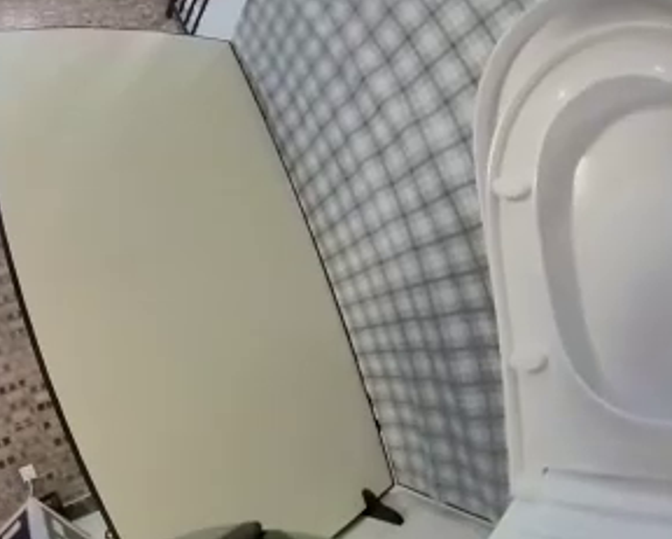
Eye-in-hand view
<question>Let me know the depth of the spot at (38, 274).</question>
<answer>0.629 meters</answer>
<question>Taking depth into account, what's the distance between the spot at (316, 365) and the spot at (407, 164)?</question>
<answer>0.601 meters</answer>
<question>0.53 meters — is the spot at (180, 213) closer than that to the camera? (Y/N)</question>
<answer>N</answer>
<question>Does the gap between the lens and the spot at (554, 248) exceed 0.8 meters? (Y/N)</question>
<answer>N</answer>
<question>Need depth of the spot at (316, 365) from the camera.</question>
<answer>1.033 meters</answer>
<question>Quick one: the spot at (61, 486) nearer the lens than the spot at (463, 327)? (Y/N)</question>
<answer>N</answer>
<question>Need depth of the spot at (407, 164) from the camera.</question>
<answer>0.798 meters</answer>
<question>How far do you reckon the spot at (554, 248) is from the spot at (38, 274)?</question>
<answer>0.928 meters</answer>
